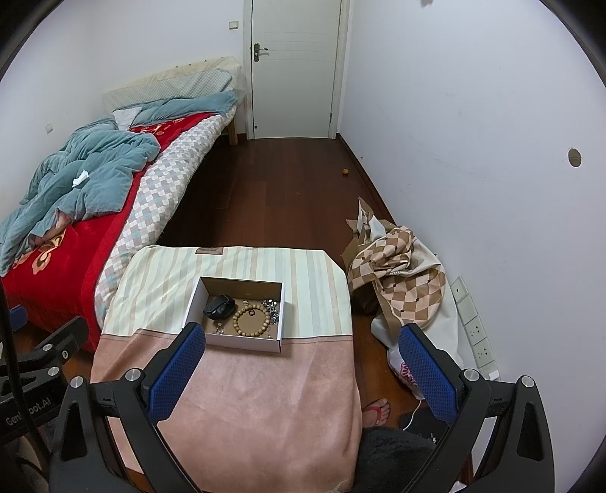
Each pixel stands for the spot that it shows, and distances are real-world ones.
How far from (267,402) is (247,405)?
3.8 cm

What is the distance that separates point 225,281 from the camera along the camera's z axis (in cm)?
45.9

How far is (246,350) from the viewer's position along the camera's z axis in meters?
0.427

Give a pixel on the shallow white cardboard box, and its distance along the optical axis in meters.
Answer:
[196,295], 0.433 meters

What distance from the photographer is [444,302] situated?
30.00 inches

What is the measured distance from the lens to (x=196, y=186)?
1.586 metres

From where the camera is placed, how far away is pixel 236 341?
39.1 cm

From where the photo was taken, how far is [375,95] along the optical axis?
124.8cm

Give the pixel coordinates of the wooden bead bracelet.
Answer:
[252, 320]

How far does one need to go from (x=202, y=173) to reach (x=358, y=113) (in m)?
1.381

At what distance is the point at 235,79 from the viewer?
5.143 feet

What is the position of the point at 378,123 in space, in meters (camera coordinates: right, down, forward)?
(0.514, -0.887, 1.309)

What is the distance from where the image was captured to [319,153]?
201.6 cm

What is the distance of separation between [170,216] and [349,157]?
1.723 metres

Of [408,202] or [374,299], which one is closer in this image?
[374,299]

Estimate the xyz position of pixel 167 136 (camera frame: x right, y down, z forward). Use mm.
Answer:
(-793, -716, 1085)

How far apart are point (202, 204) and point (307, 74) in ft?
5.203

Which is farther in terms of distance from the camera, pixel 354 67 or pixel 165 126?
pixel 354 67

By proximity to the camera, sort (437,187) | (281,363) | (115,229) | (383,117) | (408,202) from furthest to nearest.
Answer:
(383,117)
(408,202)
(437,187)
(115,229)
(281,363)
